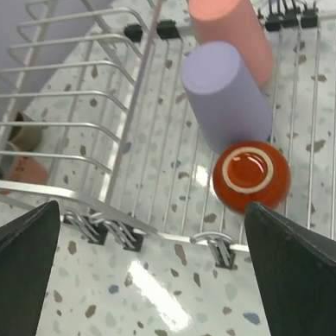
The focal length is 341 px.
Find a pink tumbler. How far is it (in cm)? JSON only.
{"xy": [230, 21], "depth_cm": 34.8}
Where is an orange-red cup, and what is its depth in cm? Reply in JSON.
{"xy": [251, 173], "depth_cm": 34.5}
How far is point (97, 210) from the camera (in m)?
0.28
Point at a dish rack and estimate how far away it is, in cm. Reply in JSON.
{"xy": [1, 188], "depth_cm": 27.6}
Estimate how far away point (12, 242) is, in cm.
10.1
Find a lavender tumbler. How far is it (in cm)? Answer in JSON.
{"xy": [225, 95], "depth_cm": 31.9}
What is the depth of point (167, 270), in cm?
45.1
